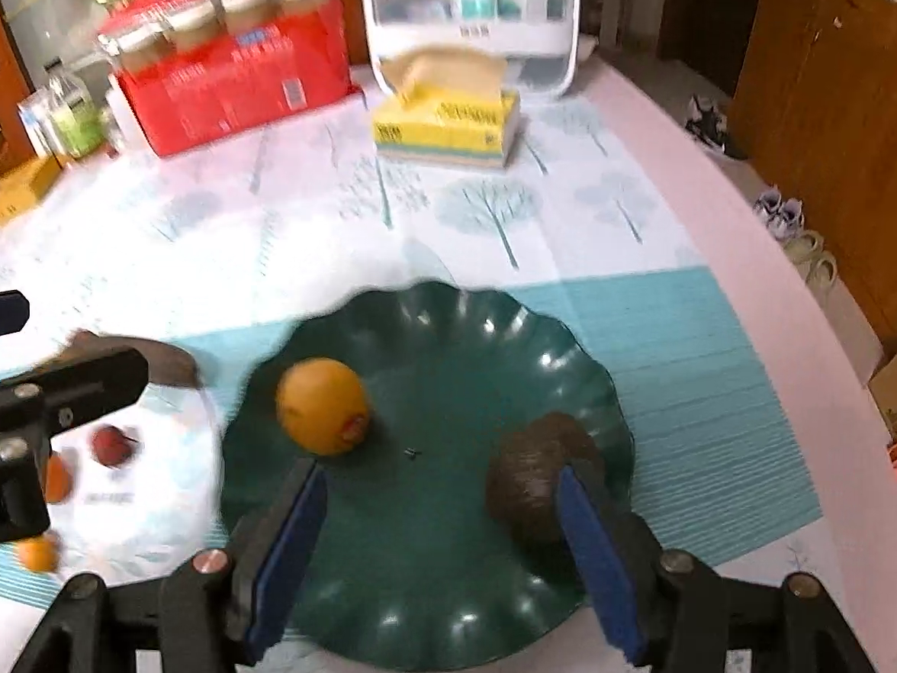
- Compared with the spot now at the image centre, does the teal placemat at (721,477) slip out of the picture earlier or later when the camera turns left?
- earlier
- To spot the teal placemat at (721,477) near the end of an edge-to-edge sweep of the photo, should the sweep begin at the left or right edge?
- left
